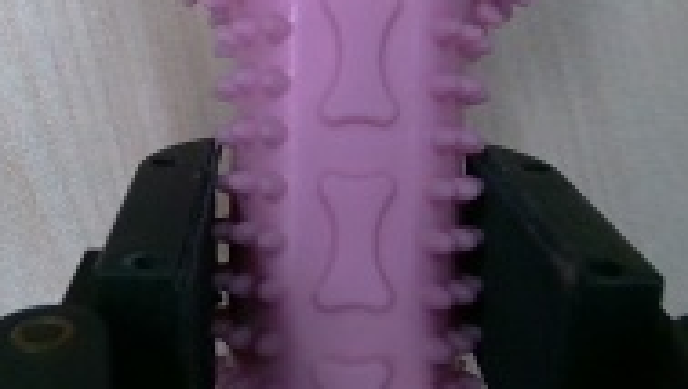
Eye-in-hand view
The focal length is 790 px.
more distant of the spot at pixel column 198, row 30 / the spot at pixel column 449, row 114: the spot at pixel column 198, row 30
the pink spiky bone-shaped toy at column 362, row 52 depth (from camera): 7.6 centimetres
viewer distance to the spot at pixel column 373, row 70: 7.6 centimetres
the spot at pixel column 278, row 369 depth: 7.6 centimetres
